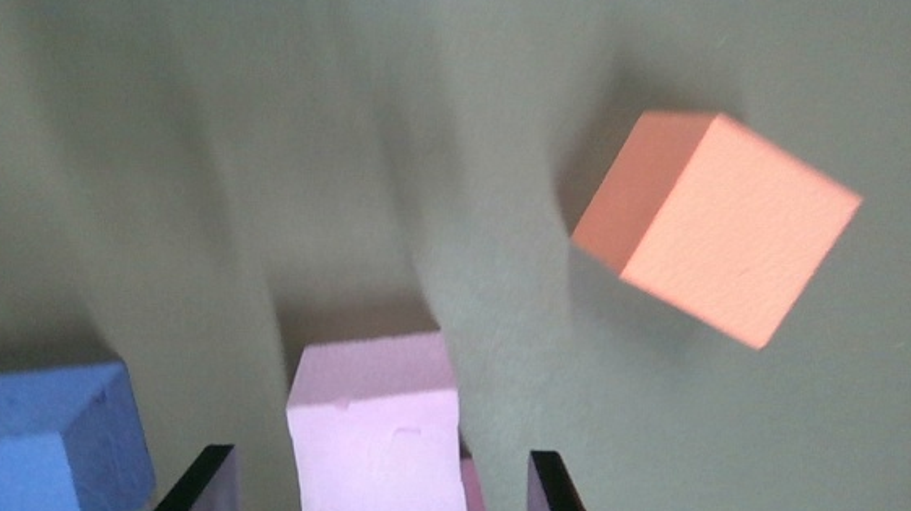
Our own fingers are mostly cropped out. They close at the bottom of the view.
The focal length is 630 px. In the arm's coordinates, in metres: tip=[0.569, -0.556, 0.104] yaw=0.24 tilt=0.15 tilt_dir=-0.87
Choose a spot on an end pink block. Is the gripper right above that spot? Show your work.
End pink block: pixel (375, 461)
Where the gripper would land: (382, 419)
Offset right in the image ≈ -0.003 m
Offset up in the image ≈ -0.016 m
Image right, in the arm's axes = (cos(yaw), sin(yaw)) = (cos(0.24), sin(0.24)) = (0.971, 0.238)
Image up, in the arm's axes = (-sin(yaw), cos(yaw)) = (-0.238, 0.971)
Move = offset right × image right + offset up × image up = -0.003 × (0.971, 0.238) + (-0.016) × (-0.238, 0.971) = (0.001, -0.016) m
Goal = tip + move = (0.569, -0.556) + (0.001, -0.016) = (0.570, -0.572) m
Length of the move = √(0.001² + (-0.016)²) = 0.016 m
Lined up (within 0.02 m)? 0.016 < 0.02, so yes
